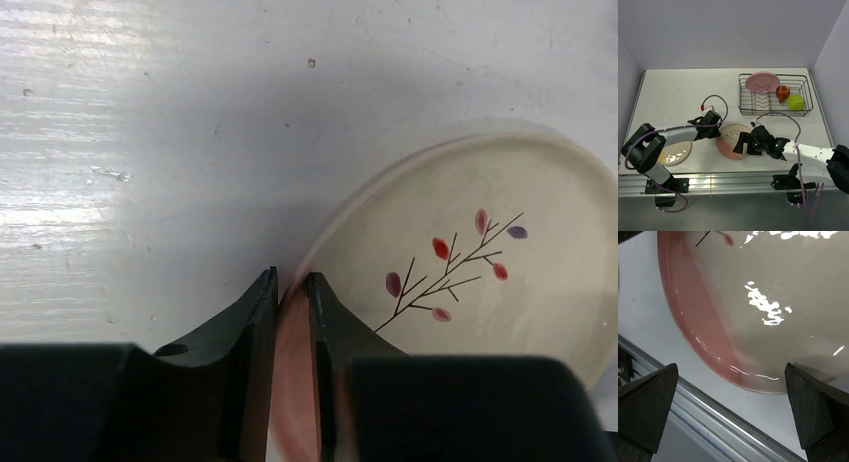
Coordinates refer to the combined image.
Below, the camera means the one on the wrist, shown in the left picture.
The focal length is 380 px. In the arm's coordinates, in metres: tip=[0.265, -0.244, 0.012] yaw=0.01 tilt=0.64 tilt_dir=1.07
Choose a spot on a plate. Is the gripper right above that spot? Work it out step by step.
Plate: at (502, 241)
Going straight down, the gripper lands at: (293, 277)
Offset right in the picture ≈ 0.097 m
Offset up in the picture ≈ 0.007 m
Picture right, in the arm's axes = (cos(yaw), sin(yaw)) = (cos(0.01), sin(0.01)) = (1.000, 0.010)
Picture up, in the arm's axes = (-sin(yaw), cos(yaw)) = (-0.010, 1.000)
Move = offset right · picture right + offset up · picture up = 0.097 · (1.000, 0.010) + 0.007 · (-0.010, 1.000) = (0.097, 0.008) m
Goal = tip + move = (0.265, -0.244) + (0.097, 0.008) = (0.362, -0.236) m
Length of the move = √(0.097² + 0.008²) = 0.097 m
Lined up (within 0.02 m)? 0.097 ≥ 0.02, so no
